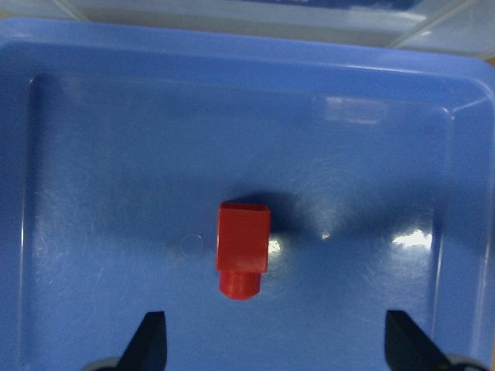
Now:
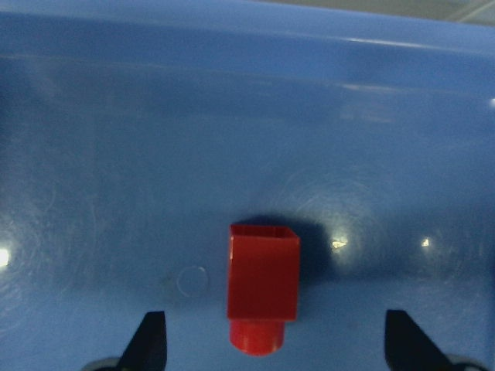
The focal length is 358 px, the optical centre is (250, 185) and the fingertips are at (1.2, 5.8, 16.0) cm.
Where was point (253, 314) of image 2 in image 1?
[235, 268]
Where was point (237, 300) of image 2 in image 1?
[223, 255]
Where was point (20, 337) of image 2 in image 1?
[61, 285]
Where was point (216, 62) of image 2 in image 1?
[215, 78]
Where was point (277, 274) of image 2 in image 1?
[254, 237]
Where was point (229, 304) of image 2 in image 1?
[218, 262]
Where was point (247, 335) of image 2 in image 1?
[231, 283]
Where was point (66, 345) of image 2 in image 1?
[95, 292]
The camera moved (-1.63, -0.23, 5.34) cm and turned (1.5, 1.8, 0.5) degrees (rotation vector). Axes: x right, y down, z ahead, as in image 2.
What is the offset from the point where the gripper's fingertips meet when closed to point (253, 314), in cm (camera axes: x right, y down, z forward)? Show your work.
In image 1: (235, 268)
Lens distortion: small
Without the rotation = (235, 268) rotated by (-1.5, -1.8, -0.5) degrees = (224, 278)
Shift in y = 278 - 314 = -36 px
Pixels from centre = 278 - 185 = 93 px
Depth = (focal length × move down - pixels from centre × move ahead) / shift = (358 × (-0.23) - 93 × 5.34) / (-36) = (-82.34 - 496.62) / (-36) = -578.96 / (-36) = 16.1 cm
Right of the camera = (x - centre x) × depth / focal length = (253 - 250) × 16.1 / 358 = 0.1 cm
Down from the camera = (y - centre y) × depth / focal length = (314 - 185) × 16.1 / 358 = 5.8 cm
Offset = (right, down, depth) - fingertips = (0.1, 5.8, 16.1) - (1.2, 5.8, 16.0) = (-1.1, 0.0, 0.1) cm
Is that point where the fingertips would close? yes
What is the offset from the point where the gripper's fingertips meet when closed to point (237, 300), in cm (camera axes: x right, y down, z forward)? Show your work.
In image 1: (223, 255)
Lens distortion: small
Without the rotation = (223, 255) rotated by (-1.5, -1.8, -0.5) degrees = (212, 265)
Shift in y = 265 - 300 = -35 px
Pixels from centre = 265 - 185 = 80 px
Depth = (focal length × move down - pixels from centre × move ahead) / shift = (358 × (-0.23) - 80 × 5.34) / (-35) = (-82.34 - 427.2) / (-35) = -509.54 / (-35) = 14.6 cm
Right of the camera = (x - centre x) × depth / focal length = (237 - 250) × 14.6 / 358 = -0.5 cm
Down from the camera = (y - centre y) × depth / focal length = (300 - 185) × 14.6 / 358 = 4.7 cm
Offset = (right, down, depth) - fingertips = (-0.5, 4.7, 14.6) - (1.2, 5.8, 16.0) = (-1.7, -1.1, -1.4) cm
Is that point where the fingertips would close? maybe
